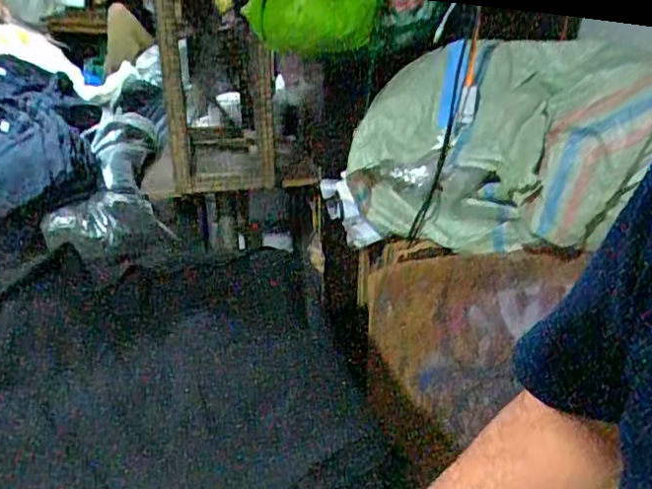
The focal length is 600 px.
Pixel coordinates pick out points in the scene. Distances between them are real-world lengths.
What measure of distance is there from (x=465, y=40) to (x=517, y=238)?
411mm

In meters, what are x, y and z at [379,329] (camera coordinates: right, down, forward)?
(0.115, 0.185, 1.307)

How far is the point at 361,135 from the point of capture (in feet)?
3.984

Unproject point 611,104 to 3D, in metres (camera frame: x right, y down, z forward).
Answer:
(0.503, -0.248, 1.065)

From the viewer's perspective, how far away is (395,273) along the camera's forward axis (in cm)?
124.7

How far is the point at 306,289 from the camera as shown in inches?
53.16

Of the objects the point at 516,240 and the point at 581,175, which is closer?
the point at 581,175

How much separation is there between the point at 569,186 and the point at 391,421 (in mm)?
644

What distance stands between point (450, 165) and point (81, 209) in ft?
2.601

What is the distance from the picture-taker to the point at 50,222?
1.313m

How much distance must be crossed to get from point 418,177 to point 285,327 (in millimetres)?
461

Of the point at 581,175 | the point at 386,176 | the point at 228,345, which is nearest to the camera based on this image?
the point at 581,175

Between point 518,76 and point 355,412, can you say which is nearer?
point 518,76

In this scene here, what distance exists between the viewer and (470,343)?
1.342 meters

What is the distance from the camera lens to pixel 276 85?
201.8cm

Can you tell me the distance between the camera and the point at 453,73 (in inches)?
46.11

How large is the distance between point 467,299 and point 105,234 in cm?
80.5

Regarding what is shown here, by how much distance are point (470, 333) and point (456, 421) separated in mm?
223

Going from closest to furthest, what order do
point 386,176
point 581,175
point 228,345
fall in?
point 581,175
point 386,176
point 228,345

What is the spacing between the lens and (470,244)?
4.159 feet

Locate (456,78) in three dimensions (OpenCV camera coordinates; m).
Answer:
(0.249, -0.318, 1.157)

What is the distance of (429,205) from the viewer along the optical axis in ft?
4.066

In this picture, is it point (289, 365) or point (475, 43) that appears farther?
point (289, 365)
